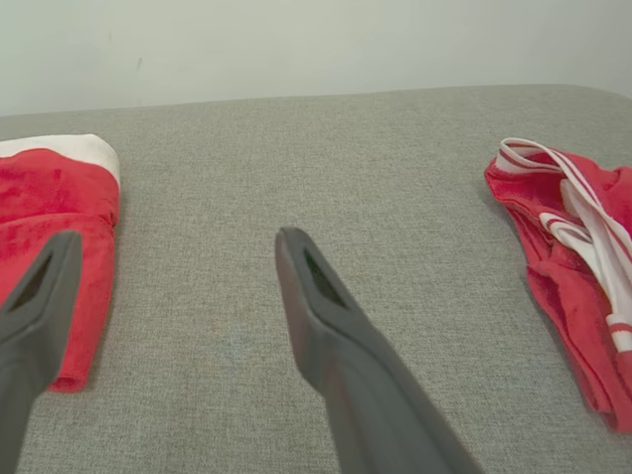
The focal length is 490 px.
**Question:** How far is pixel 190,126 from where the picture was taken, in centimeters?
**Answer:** about 41.6 cm

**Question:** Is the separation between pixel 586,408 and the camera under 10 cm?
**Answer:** nope

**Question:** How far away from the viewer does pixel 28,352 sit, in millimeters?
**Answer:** about 73 mm

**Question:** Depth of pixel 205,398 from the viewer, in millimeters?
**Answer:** about 215 mm

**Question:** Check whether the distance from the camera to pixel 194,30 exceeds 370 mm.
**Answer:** yep

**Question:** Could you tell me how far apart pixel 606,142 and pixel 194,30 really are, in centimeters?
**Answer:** about 43.6 cm

